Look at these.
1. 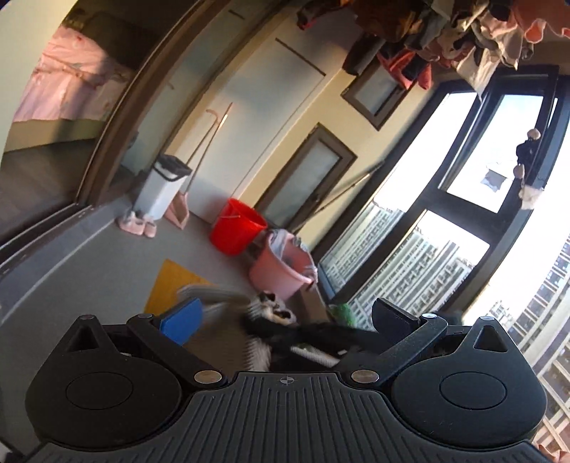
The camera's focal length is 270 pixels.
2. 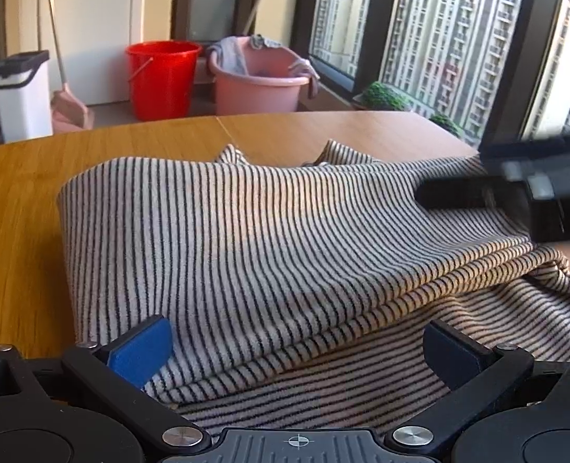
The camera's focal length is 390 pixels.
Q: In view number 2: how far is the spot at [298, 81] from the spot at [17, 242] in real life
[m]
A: 1.32m
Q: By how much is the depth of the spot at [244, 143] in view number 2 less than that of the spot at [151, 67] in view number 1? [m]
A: 0.51m
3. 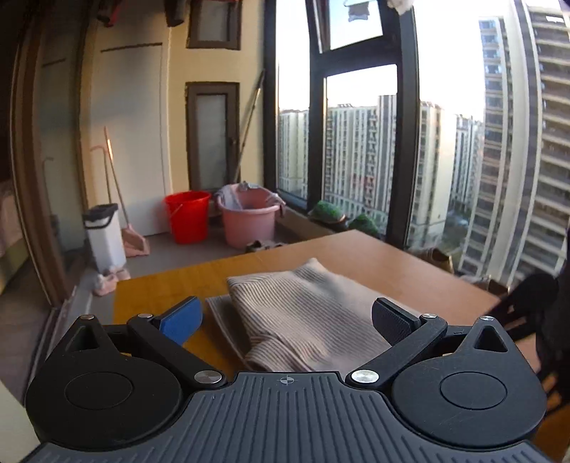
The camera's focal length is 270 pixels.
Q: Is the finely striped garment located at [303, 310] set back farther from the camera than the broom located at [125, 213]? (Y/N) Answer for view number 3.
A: N
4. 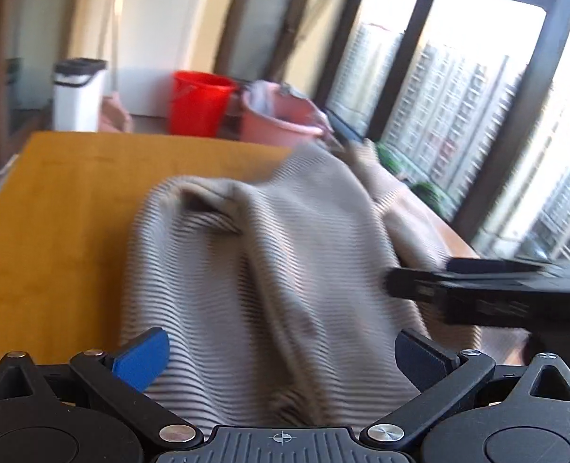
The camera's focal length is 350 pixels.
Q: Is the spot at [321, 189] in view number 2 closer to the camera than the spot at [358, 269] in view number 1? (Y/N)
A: Y
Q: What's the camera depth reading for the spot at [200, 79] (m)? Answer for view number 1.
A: 1.59m
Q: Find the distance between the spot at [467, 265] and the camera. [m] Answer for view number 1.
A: 1.04m
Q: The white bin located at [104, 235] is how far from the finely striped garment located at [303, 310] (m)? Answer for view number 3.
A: 1.41m
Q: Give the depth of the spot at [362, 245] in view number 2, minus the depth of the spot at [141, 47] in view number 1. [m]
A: -1.03m
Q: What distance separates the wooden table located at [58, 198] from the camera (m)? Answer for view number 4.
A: 0.26m
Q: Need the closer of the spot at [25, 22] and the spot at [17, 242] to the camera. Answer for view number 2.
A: the spot at [17, 242]
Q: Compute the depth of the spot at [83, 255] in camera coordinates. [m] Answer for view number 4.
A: 0.22m
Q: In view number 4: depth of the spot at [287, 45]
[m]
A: 1.82m
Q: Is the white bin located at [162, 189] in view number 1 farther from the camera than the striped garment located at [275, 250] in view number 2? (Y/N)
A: Y
